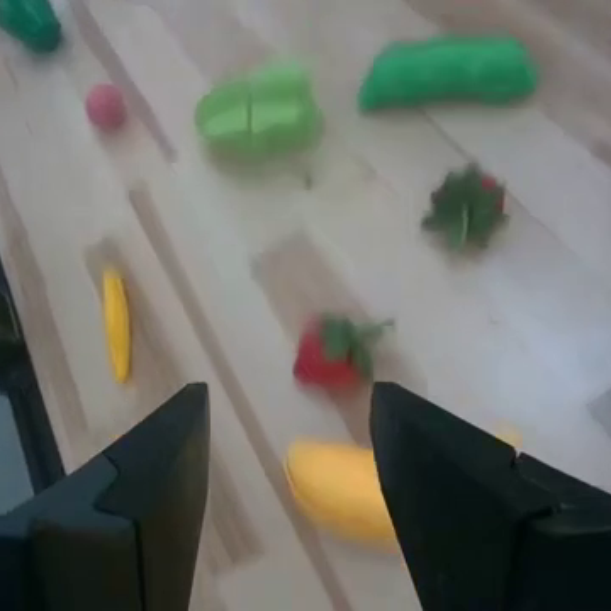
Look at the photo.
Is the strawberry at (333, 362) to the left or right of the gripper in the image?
right

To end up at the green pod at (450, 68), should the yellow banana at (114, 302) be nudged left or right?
right

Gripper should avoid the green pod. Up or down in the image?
down

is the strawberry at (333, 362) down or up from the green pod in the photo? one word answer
down

